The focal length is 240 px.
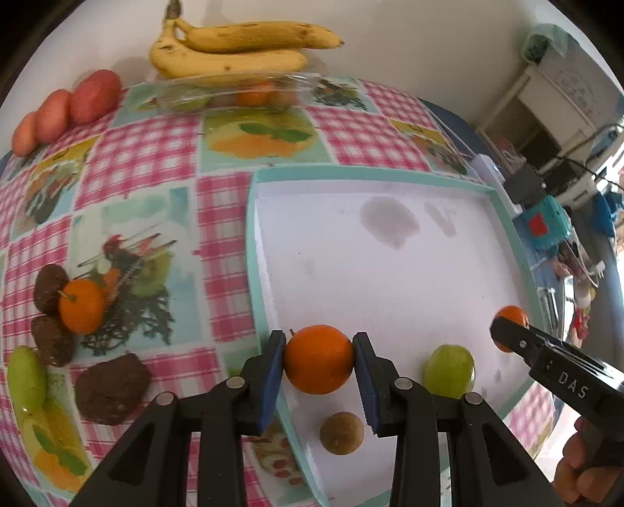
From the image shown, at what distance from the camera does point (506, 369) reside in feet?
0.587

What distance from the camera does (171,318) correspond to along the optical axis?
0.419 ft

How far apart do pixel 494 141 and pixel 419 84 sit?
0.265m

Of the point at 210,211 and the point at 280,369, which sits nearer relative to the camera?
the point at 280,369

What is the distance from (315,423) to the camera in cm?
12.6

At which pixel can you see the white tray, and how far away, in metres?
(390, 273), 0.175 metres

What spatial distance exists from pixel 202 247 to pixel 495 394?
0.956 feet

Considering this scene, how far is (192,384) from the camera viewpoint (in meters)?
0.118

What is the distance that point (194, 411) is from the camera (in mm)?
64

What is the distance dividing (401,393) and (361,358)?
2.9 centimetres

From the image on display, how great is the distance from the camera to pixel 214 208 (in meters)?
0.157

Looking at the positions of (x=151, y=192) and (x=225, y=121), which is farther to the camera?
(x=225, y=121)

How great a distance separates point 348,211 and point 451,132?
334mm

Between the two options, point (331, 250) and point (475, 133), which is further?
point (475, 133)

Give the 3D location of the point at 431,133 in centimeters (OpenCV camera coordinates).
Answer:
(18.4, -22.4, 30.2)

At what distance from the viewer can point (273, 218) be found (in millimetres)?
165

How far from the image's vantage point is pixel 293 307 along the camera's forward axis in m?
0.148

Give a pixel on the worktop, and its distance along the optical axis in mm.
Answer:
(155, 155), 156 mm

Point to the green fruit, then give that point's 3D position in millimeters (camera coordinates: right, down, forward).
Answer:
(449, 370), at (83, 60, 124)

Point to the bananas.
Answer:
(233, 47)

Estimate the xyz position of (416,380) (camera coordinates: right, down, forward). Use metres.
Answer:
(0.072, 0.076, 0.149)
